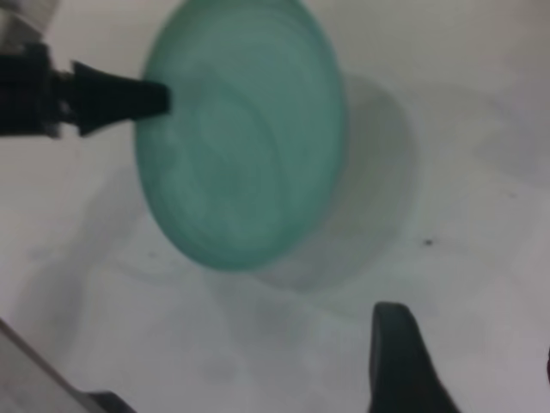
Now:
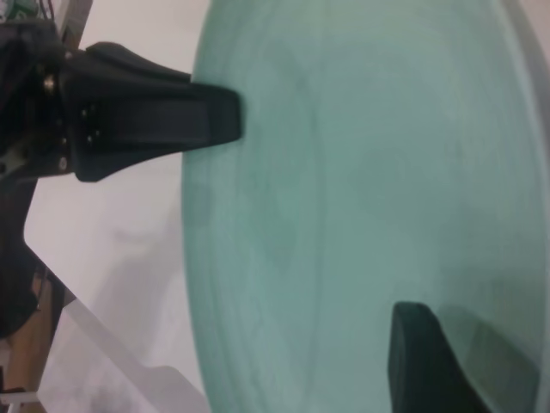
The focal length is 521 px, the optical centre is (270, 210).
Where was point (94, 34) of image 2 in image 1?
hidden
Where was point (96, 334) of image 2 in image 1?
out of view
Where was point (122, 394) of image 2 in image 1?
out of view
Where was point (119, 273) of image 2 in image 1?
[56, 303]
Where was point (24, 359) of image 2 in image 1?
out of view
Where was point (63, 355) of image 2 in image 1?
out of view
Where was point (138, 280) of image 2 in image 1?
[78, 310]
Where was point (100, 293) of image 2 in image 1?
[34, 323]
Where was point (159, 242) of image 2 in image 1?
[103, 275]
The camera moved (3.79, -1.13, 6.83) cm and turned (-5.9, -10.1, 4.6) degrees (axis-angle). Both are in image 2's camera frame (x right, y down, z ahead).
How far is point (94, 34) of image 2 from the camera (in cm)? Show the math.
Same point in image 1: hidden, so can't triangulate
Depth ≈ 72.5 cm
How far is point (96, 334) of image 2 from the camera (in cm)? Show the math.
Same point in image 1: out of view, so can't triangulate
Depth ≈ 127.9 cm
